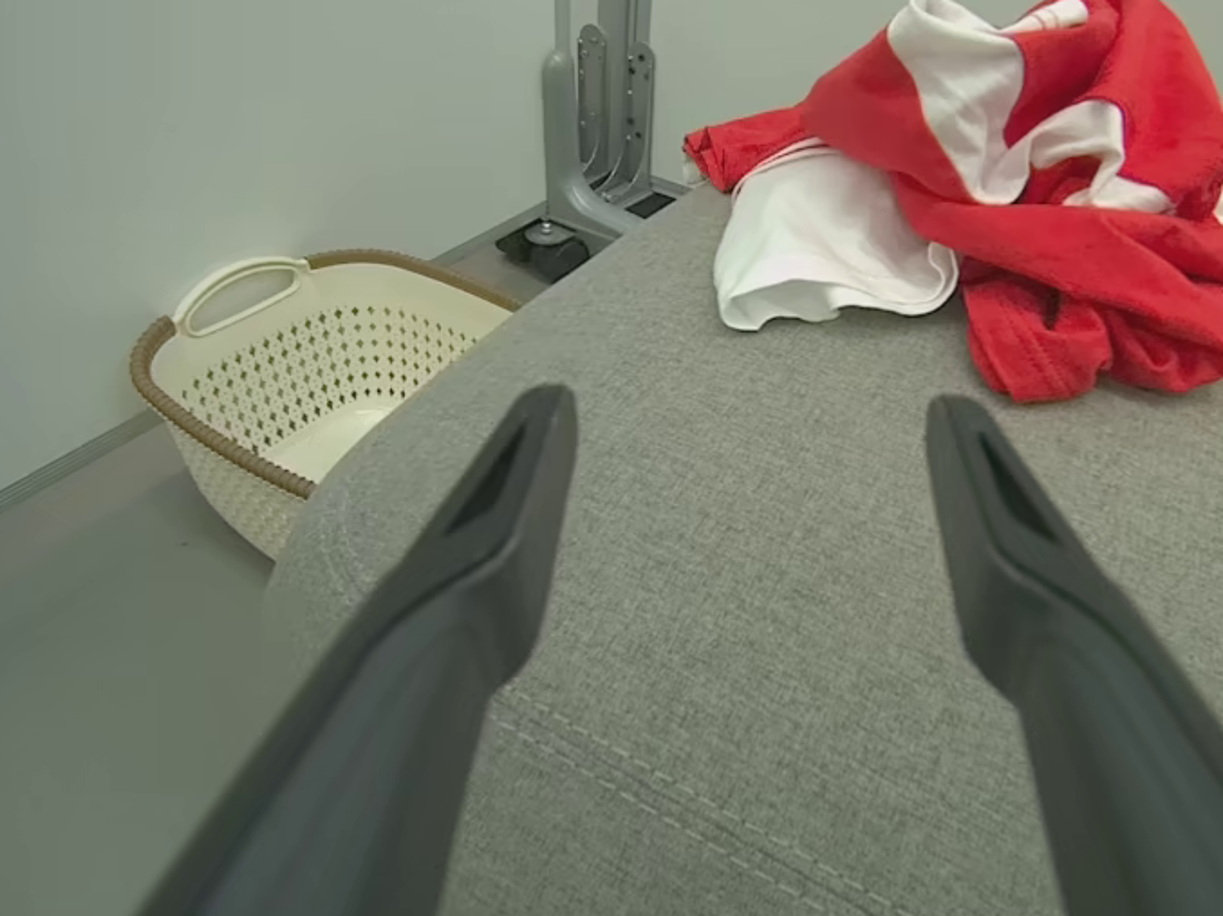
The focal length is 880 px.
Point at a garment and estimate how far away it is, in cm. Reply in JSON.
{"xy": [978, 129], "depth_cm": 30.2}
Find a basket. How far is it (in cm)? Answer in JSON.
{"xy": [270, 382], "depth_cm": 69.2}
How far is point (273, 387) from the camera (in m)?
0.696
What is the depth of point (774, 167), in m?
0.374
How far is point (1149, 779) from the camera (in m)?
0.061
